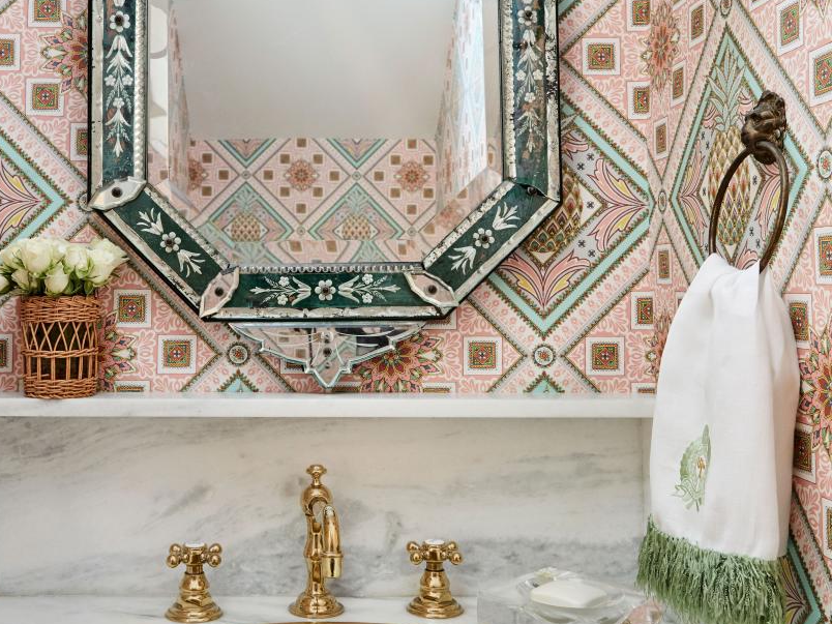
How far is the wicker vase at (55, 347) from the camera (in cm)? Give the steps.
Edges: (61, 296), (61, 399)
Actual size ≈ 12.6 cm
Size in the image = 399 − 296 = 103 px
Focal length ≈ 1130 px
Depth = focal length × actual size ÷ size in the image = 1130 × 12.6 ÷ 103 = 138.2 cm
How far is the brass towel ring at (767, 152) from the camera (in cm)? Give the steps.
Edges: (770, 91), (716, 253)
Actual size ≈ 17.1 cm
Size in the image = √((770 − 716)² + (253 − 91)²) = 171 px
Depth = focal length × actual size ÷ size in the image = 1130 × 17.1 ÷ 171 = 113.0 cm
